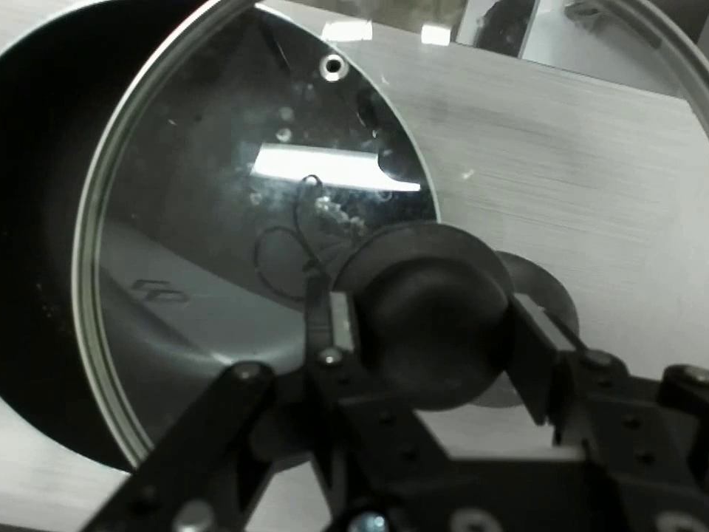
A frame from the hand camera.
Is the pot seen at (16, 244) nearer to the camera than the spot at (323, 86), or the other way round? -> the spot at (323, 86)
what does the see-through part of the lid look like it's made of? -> it looks like it's made of clear glass.
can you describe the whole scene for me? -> a black gripper is holding a round lid by its dark knob, over a brushed, light grey surface. to the left there's a dark round pot, partly visible through the lid. bright reflections of lights show on the lid.
Which has the larger depth value, the spot at (582, 173) or the spot at (272, 83)? -> the spot at (582, 173)
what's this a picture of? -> a robot gripper holding a clear pot lid by its black knob, next to a dark pot on a light grey surface.
Is it the spot at (331, 317) or the spot at (659, 24) that's farther from the camera? -> the spot at (659, 24)
What's the length of the vector from the spot at (92, 473) to the pot seen at (16, 244)? Roughly is fine. -> 20 cm
